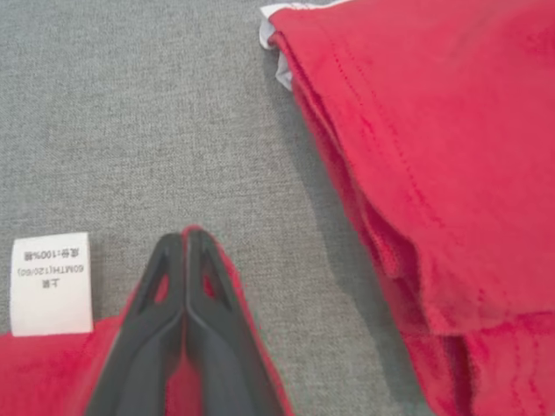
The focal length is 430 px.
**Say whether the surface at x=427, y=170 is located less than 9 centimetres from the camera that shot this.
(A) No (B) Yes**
(A)

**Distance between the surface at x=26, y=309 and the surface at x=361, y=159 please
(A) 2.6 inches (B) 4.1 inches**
(B)

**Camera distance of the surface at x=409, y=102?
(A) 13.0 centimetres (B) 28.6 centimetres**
(A)

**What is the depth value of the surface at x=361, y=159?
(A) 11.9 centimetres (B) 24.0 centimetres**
(A)

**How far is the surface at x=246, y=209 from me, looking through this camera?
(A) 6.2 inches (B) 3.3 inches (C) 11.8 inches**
(A)

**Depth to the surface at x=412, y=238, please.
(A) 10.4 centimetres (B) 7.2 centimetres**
(A)

